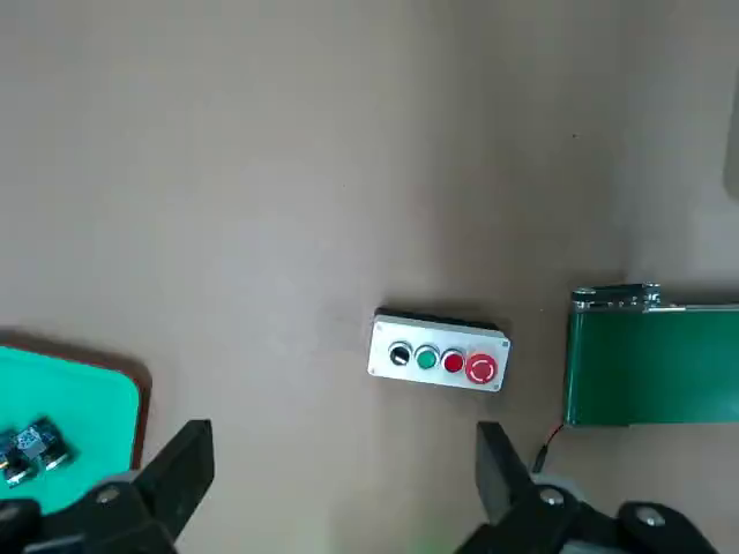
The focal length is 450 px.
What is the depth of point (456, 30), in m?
0.542
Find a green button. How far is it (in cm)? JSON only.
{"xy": [427, 358], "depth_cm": 54.9}
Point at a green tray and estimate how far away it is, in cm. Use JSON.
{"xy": [90, 401], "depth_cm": 63.6}
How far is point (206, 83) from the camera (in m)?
0.557
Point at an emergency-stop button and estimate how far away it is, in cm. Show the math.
Position in the image: (480, 369)
Endpoints: (467, 368), (497, 368)
Apparent size = 497 - 467 = 30 px
True size ≈ 3.7 cm
Depth = focal length · true size / apparent size = 450 · 3.7 / 30 = 55.5 cm
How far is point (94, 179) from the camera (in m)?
0.582
